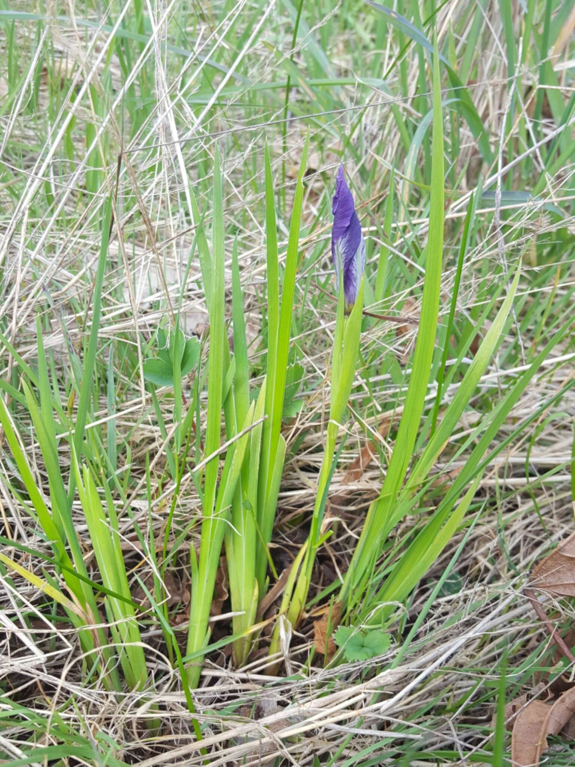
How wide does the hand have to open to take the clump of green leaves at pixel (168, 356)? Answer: around 0.030 meters
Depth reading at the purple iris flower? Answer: around 0.386 meters
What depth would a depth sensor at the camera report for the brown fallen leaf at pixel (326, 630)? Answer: around 0.421 meters
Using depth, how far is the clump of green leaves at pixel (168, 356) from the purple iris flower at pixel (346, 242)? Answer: around 0.110 meters
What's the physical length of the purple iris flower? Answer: around 0.061 meters
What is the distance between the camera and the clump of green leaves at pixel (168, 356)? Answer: around 0.443 meters
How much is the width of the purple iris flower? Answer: around 0.014 meters
